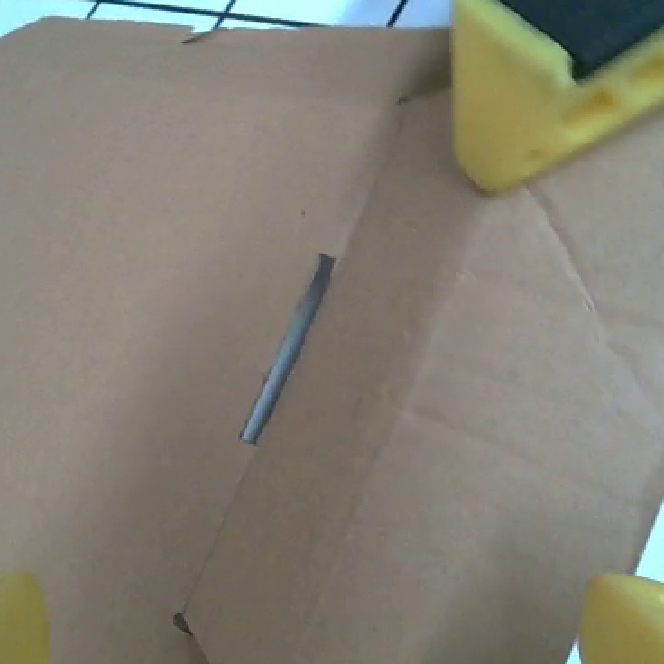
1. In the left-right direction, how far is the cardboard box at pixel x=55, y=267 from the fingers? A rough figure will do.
9 cm to the left.
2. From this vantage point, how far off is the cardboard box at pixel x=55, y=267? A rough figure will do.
About 27 cm.
